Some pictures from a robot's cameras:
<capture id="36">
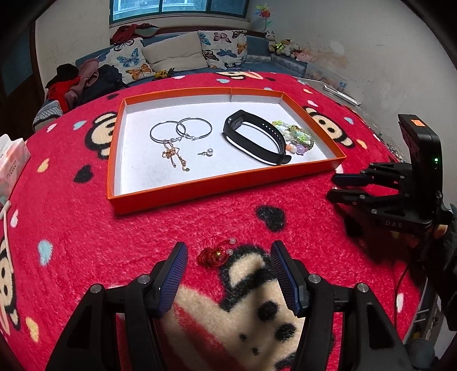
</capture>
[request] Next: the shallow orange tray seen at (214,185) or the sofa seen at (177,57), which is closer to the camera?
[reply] The shallow orange tray is nearer.
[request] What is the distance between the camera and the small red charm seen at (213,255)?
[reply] Depth: 12.9 centimeters.
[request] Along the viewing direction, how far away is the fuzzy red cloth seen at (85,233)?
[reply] I'd say 12.9 centimeters.
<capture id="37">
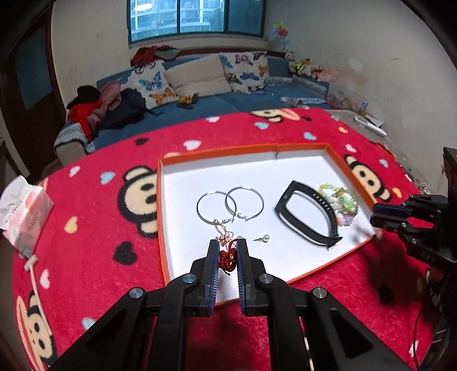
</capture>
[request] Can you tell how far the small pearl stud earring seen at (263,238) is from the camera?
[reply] The camera is 19.5 centimeters from the small pearl stud earring seen at (263,238).
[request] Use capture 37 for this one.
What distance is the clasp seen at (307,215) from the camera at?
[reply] 22.0 centimeters, roughly.
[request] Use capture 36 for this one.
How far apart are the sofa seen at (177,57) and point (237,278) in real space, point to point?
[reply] Just about 183.4 centimeters.
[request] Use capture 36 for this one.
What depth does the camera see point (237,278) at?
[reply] Around 13.5 centimeters.
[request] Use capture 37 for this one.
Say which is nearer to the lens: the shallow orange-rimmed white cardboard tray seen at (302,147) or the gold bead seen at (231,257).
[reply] The nearer one is the gold bead.
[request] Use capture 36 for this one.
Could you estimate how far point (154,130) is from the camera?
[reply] It's 21.5 centimeters away.
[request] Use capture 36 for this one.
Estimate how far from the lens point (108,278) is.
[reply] Around 11.3 centimeters.
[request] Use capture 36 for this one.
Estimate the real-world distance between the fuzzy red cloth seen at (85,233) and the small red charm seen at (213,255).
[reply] Roughly 13.1 centimeters.
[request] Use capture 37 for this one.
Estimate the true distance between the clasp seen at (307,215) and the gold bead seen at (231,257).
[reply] Estimated: 14.5 centimeters.
